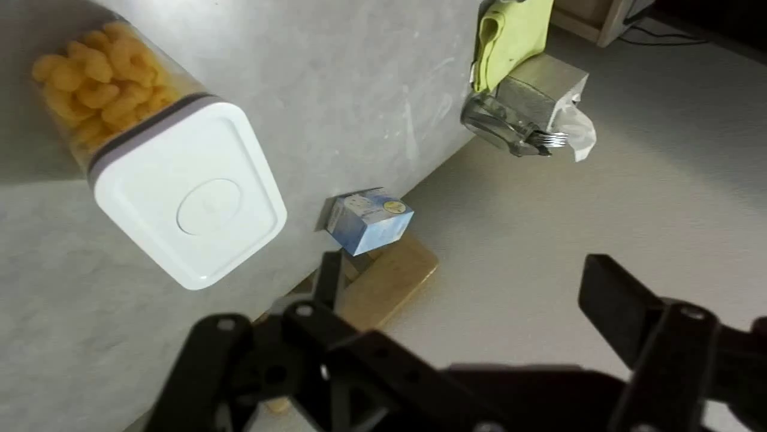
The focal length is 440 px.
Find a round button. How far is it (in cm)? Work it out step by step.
Location: (208, 207)
Edges: (182, 229), (236, 183)
Apparent span = √((236 − 182)² + (229 − 183)²) = 71 px
True span ≈ 5.0 cm
Depth = focal length × true span / apparent span = 440 × 5.0 / 71 = 31.0 cm
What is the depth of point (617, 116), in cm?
105.6
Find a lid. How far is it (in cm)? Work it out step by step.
Location: (184, 186)
Edges: (130, 238), (257, 142)
Apparent span = √((257 − 130)² + (238 − 142)²) = 159 px
True span ≈ 10.4 cm
Depth = focal length × true span / apparent span = 440 × 10.4 / 159 = 28.8 cm
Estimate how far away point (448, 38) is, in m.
0.68
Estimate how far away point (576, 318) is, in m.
0.83
